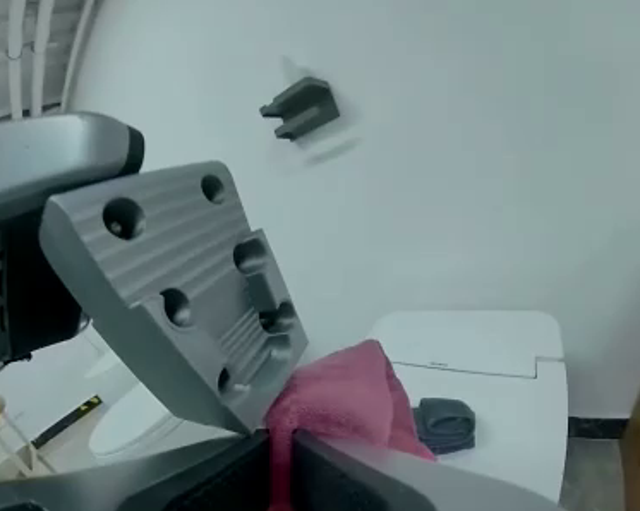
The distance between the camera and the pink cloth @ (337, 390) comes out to 10.7 centimetres.
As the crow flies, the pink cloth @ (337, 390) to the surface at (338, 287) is 71.7 centimetres.
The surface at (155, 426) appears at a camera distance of 51.0 centimetres.
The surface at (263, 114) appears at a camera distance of 64.9 centimetres.
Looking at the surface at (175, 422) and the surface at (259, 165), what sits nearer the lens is the surface at (175, 422).
